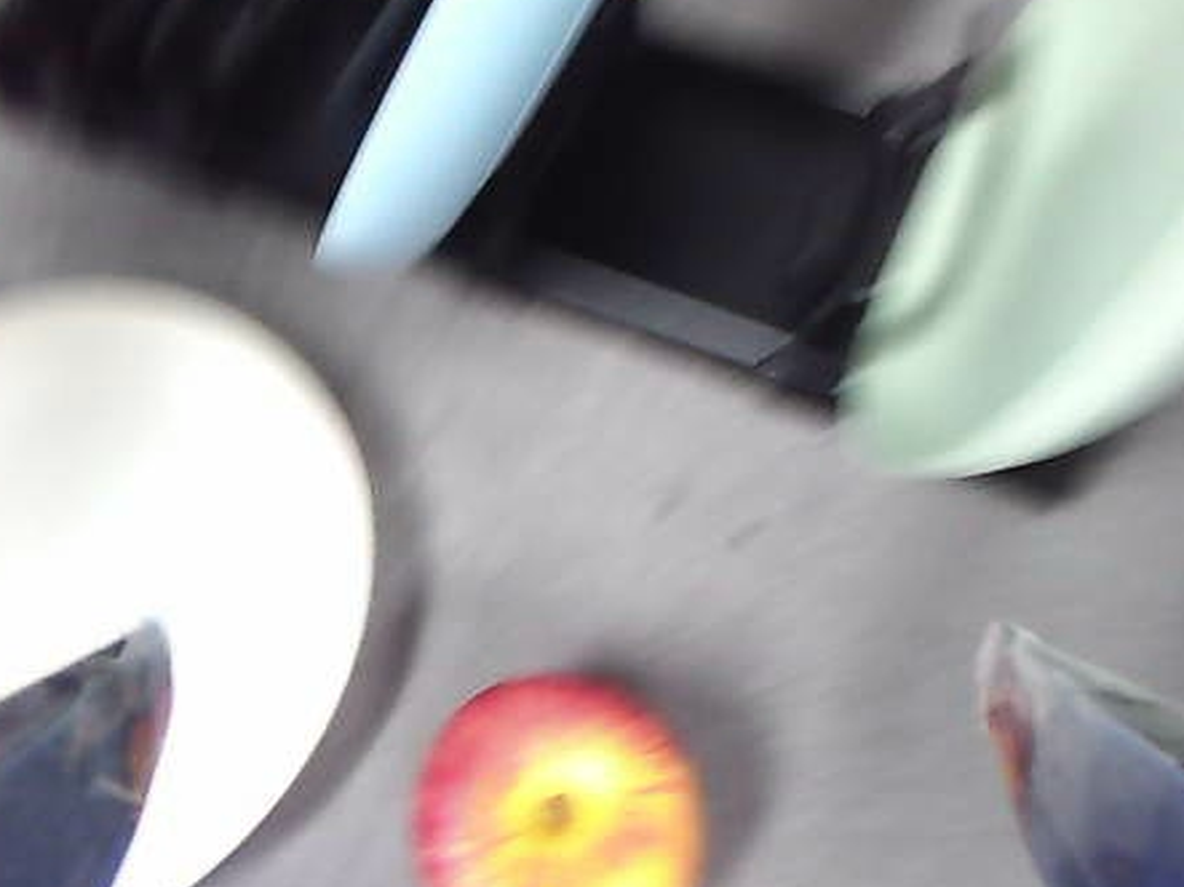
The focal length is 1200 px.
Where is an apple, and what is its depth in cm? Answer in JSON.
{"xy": [557, 818], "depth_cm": 28.1}
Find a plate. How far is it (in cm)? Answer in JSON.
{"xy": [76, 463], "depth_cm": 39.0}
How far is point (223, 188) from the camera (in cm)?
42.9
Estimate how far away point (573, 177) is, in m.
0.396
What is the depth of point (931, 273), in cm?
36.9
